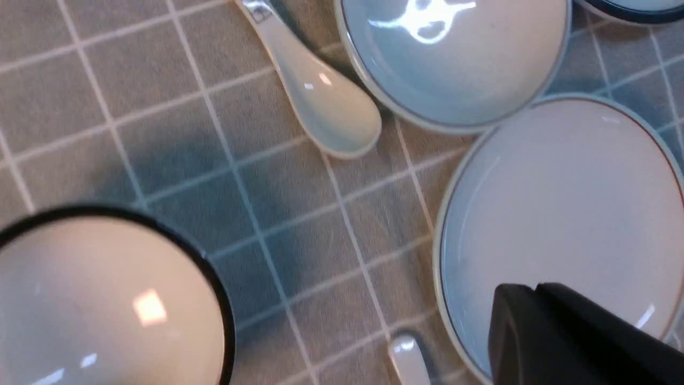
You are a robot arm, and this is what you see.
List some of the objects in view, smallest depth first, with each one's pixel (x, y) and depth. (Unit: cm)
- white plate: [88, 295], 21.7 cm
- white ceramic spoon: [339, 117], 25.1 cm
- white utensil handle: [406, 357], 27.9 cm
- white plate: [461, 66], 28.1 cm
- white plate: [579, 192], 29.6 cm

